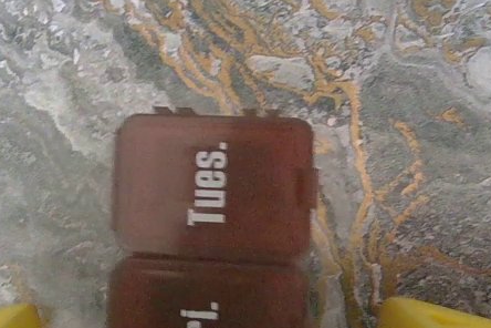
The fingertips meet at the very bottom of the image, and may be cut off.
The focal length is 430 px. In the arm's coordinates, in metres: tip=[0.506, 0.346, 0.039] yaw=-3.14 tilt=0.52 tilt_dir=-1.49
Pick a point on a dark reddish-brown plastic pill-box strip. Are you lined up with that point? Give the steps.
Dark reddish-brown plastic pill-box strip: pixel (209, 225)
Where the gripper would land: (209, 322)
Offset right in the image ≈ 0.001 m
Offset up in the image ≈ 0.021 m
Image right, in the arm's axes = (cos(yaw), sin(yaw)) = (cos(-3.14), sin(-3.14)) = (-1.000, -0.002)
Image up, in the arm's axes = (-sin(yaw), cos(yaw)) = (0.002, -1.000)
Move = offset right × image right + offset up × image up = 0.001 × (-1.000, -0.002) + 0.021 × (0.002, -1.000) = (-0.001, -0.021) m
Target = tip + move = (0.506, 0.346) + (-0.001, -0.021) = (0.505, 0.325) m
Length of the move = √((-0.001)² + (-0.021)²) = 0.021 m
Lined up (within 0.02 m)? 0.021 ≥ 0.02, so no
